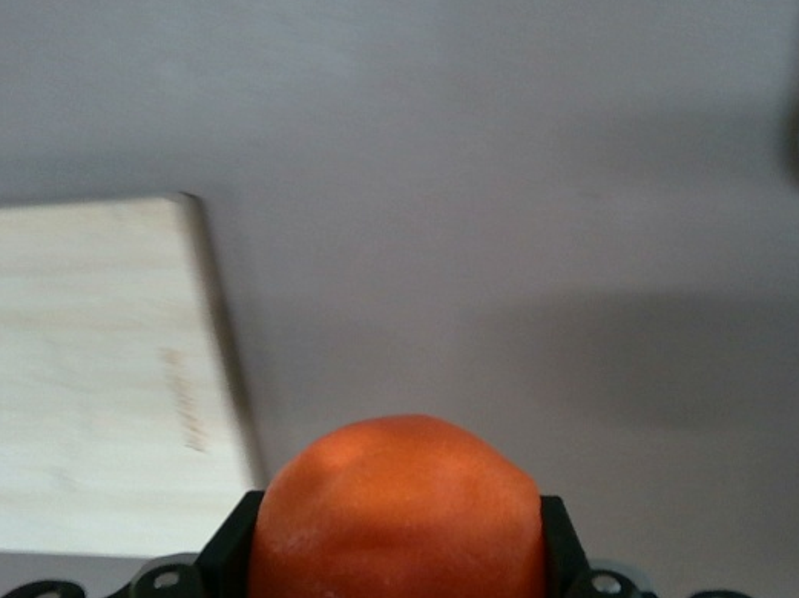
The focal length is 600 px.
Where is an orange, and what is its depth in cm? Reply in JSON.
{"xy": [399, 545], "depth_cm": 11.4}
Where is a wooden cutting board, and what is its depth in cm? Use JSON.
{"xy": [95, 437], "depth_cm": 36.8}
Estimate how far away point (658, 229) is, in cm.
29.1
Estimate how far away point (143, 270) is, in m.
0.320
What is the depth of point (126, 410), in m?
0.357
